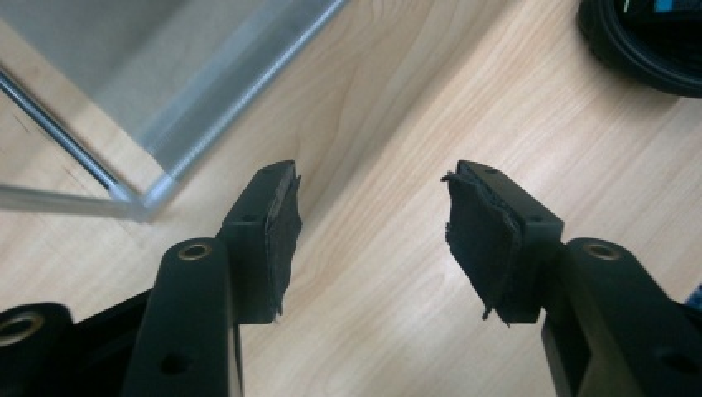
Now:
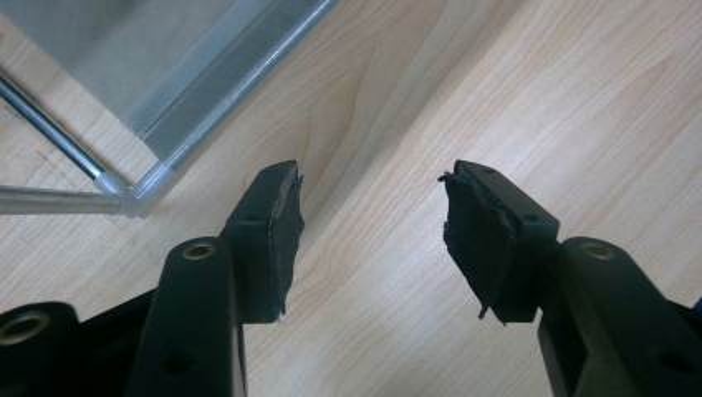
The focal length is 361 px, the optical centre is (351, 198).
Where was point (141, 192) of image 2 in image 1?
[148, 200]
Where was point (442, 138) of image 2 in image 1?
[422, 146]
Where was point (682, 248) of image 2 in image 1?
[665, 249]
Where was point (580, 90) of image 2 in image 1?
[553, 98]
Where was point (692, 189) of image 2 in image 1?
[671, 190]
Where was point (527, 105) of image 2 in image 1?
[502, 114]
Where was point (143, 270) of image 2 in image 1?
[150, 271]
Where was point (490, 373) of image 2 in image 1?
[475, 371]
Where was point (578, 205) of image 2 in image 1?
[557, 208]
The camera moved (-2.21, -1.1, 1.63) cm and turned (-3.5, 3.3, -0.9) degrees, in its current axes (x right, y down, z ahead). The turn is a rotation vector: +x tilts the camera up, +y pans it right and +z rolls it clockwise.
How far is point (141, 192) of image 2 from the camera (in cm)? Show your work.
In image 1: (148, 200)
Lens distortion: small
Corrected for the turn = (148, 200) rotated by (3.5, -3.3, 0.9) degrees = (119, 174)
Shift in x = 119 - 141 = -22 px
Pixels from centre = 119 - 351 = -232 px
Depth = (focal length * move right - pixels from centre * move ahead) / shift = (361 * (-2.21) - (-232) * 1.63) / (-22) = (-797.81 - (-378.16)) / (-22) = -419.65 / (-22) = 19.1 cm
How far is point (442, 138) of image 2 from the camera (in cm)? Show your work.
In image 1: (422, 146)
Lens distortion: small
Corrected for the turn = (422, 146) rotated by (3.5, -3.3, 0.9) degrees = (402, 125)
Shift in x = 402 - 442 = -40 px
Pixels from centre = 402 - 351 = 51 px
Depth = (focal length * move right - pixels from centre * move ahead) / shift = (361 * (-2.21) - 51 * 1.63) / (-40) = (-797.81 - 83.13) / (-40) = -880.94 / (-40) = 22.0 cm
